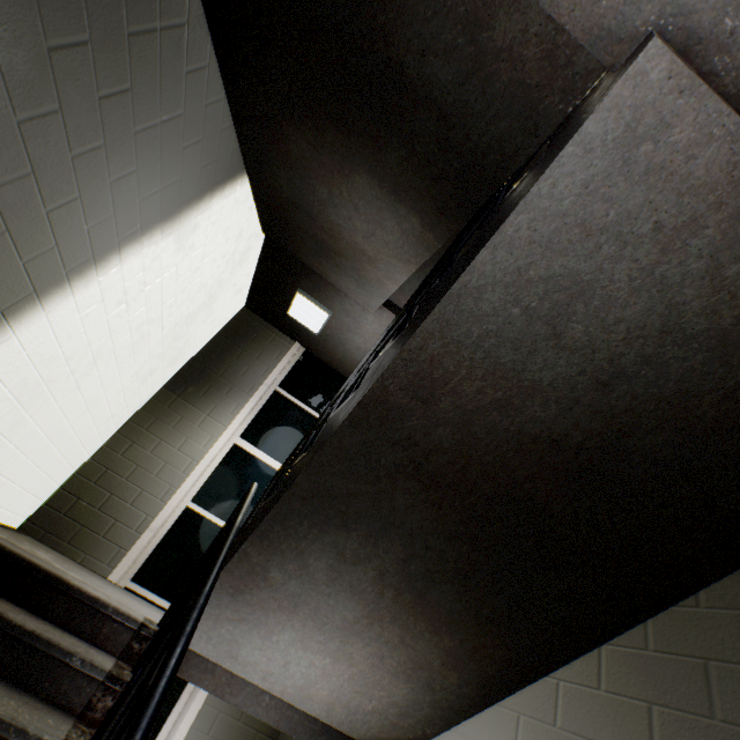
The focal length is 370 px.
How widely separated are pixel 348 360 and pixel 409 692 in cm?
380

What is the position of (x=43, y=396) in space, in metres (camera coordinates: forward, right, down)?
(2.39, -2.11, 0.17)

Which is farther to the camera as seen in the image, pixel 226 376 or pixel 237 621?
pixel 226 376

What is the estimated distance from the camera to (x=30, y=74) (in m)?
1.22

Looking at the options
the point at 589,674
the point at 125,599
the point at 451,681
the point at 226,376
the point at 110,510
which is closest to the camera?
the point at 589,674

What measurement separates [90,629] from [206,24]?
9.97 feet

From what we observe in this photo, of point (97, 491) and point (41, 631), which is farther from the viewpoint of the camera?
point (97, 491)

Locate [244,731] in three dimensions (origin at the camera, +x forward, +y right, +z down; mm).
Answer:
(3336, -1131, 3258)

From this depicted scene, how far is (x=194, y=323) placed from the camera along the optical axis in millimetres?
3984

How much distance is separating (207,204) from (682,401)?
9.71ft

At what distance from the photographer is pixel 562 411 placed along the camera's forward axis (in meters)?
1.22

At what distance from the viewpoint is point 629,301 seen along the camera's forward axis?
1.06 meters

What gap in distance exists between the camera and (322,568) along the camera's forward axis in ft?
5.36

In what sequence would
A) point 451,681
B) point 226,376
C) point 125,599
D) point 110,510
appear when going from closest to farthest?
point 451,681 < point 125,599 < point 110,510 < point 226,376

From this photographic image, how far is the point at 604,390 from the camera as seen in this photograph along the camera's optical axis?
1.17 metres

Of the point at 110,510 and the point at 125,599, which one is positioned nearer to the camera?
the point at 125,599

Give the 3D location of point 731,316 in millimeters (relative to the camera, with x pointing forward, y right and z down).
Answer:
(1047, 1022, -152)

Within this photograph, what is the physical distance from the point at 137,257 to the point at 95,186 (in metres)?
0.67

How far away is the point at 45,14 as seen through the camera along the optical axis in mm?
1153

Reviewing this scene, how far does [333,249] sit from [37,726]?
3.15 metres

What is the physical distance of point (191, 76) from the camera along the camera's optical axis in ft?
5.98

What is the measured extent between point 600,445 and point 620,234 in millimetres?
677

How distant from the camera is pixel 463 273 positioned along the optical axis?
1.09 m
